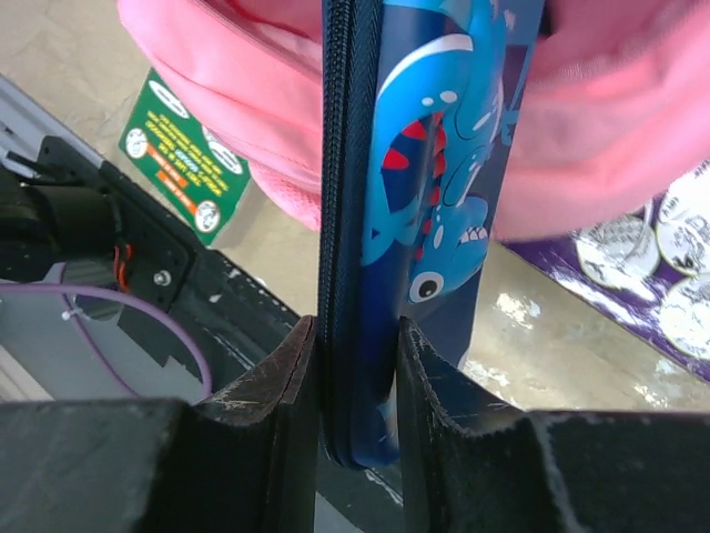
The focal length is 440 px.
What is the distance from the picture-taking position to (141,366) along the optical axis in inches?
16.20

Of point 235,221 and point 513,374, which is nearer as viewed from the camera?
point 513,374

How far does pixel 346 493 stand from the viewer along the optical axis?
337 mm

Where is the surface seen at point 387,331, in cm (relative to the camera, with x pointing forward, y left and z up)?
(12.0, -0.7, -1.6)

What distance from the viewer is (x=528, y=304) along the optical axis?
266 millimetres

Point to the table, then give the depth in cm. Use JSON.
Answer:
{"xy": [67, 67], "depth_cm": 39.4}

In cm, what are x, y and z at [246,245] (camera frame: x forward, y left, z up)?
(34.5, 9.3, 2.2)

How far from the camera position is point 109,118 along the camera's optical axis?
38.3 centimetres

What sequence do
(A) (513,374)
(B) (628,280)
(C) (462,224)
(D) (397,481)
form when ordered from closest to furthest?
(C) (462,224), (B) (628,280), (A) (513,374), (D) (397,481)

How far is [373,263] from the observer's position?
0.109m

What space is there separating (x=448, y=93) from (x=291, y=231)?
23.9 cm

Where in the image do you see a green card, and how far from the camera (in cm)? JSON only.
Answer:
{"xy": [183, 167], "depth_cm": 32.6}

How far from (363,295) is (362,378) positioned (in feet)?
0.082

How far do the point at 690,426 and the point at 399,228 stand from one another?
3.19 inches

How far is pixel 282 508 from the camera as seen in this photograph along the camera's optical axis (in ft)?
0.221

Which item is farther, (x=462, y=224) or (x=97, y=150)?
(x=97, y=150)

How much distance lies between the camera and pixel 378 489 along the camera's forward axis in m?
0.324

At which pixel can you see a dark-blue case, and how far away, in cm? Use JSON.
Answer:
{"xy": [433, 167], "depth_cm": 11.2}

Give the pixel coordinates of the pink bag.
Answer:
(621, 111)

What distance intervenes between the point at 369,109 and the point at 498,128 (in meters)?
0.056

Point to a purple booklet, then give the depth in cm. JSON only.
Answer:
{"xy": [655, 278], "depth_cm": 22.8}

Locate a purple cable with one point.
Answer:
(142, 307)

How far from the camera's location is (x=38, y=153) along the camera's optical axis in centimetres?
41.1
